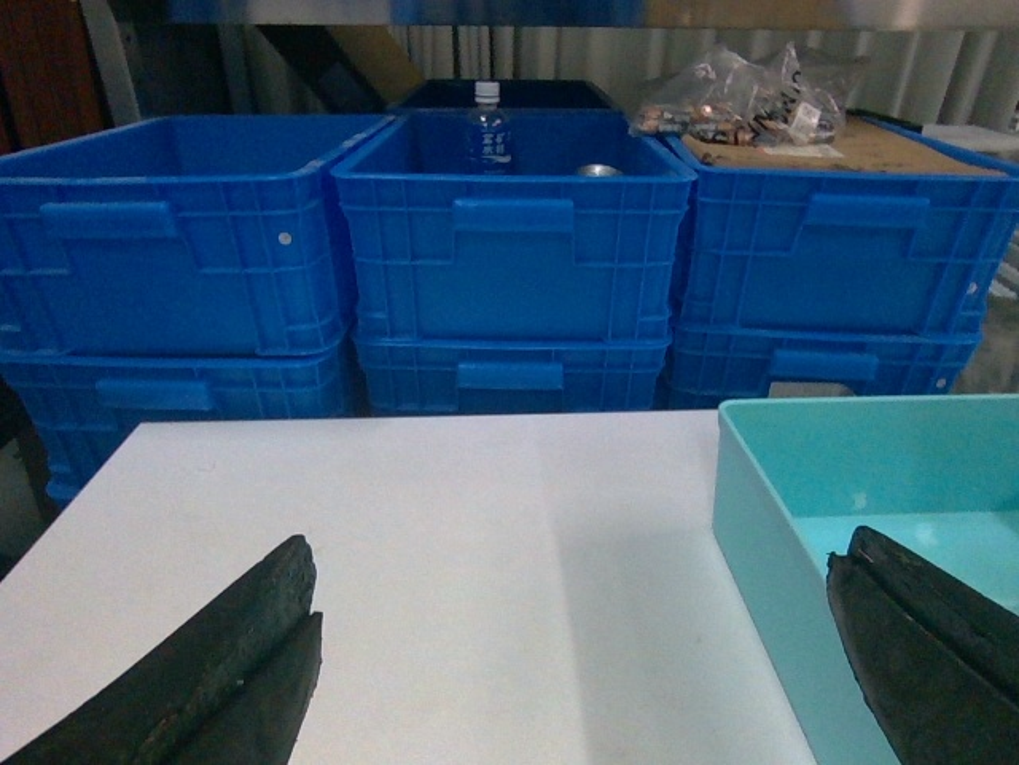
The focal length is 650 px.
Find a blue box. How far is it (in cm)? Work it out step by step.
Location: (538, 254)
Edges: (351, 226), (677, 226)
Size in pixels = 677 − 351 = 326 px
Real size ≈ 28.9 cm
Depth = focal length × real size ÷ size in pixels = 650 × 28.9 ÷ 326 = 57.6 cm
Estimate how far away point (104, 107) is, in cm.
82.9
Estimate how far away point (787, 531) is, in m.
0.330
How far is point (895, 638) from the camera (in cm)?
8.9
